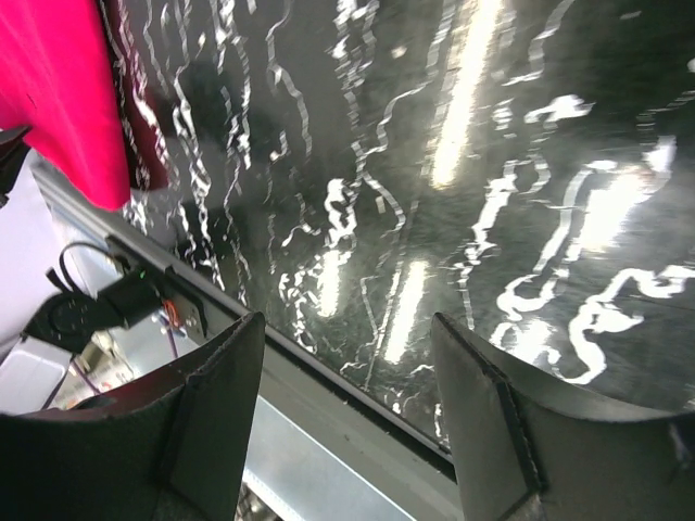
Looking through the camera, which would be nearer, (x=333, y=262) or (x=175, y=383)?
(x=175, y=383)

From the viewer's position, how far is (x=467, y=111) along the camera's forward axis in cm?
20.3

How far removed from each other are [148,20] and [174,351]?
502mm

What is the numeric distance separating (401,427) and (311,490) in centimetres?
32.9

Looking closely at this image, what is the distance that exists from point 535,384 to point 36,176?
32.20 inches

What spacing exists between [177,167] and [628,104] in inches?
13.94

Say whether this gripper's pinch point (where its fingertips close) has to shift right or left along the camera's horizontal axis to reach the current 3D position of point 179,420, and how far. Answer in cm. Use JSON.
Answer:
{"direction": "left", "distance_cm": 2.9}

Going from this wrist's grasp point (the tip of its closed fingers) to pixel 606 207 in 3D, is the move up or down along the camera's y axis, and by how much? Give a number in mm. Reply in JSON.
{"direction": "up", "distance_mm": 45}

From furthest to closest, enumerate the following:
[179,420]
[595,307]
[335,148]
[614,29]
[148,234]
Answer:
[148,234]
[335,148]
[595,307]
[614,29]
[179,420]

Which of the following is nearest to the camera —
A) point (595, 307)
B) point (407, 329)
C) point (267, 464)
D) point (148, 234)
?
point (595, 307)

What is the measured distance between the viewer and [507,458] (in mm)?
77

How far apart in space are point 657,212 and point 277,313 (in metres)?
0.324

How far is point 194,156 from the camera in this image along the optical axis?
367 mm

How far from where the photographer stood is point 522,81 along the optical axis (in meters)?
0.182

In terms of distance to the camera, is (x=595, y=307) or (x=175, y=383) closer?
(x=175, y=383)

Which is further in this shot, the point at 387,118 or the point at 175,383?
the point at 387,118

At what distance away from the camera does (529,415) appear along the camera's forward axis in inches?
2.67

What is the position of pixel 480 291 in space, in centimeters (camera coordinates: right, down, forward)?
(7.7, 1.6, 25.4)

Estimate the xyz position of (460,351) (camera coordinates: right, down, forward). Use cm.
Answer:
(2.8, 2.2, 10.8)

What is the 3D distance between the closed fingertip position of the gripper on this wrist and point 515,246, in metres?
0.120

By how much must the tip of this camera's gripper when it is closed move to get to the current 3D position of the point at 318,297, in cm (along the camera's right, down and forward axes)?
(-2.6, 0.8, 21.3)

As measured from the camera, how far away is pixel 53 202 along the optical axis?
0.686 meters

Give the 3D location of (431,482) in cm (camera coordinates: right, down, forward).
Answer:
(7.7, 20.9, 40.6)

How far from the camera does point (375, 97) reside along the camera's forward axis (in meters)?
0.229

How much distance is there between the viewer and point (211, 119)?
1.068 feet

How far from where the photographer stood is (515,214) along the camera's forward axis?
0.215 m

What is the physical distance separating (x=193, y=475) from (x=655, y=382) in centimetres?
23.1
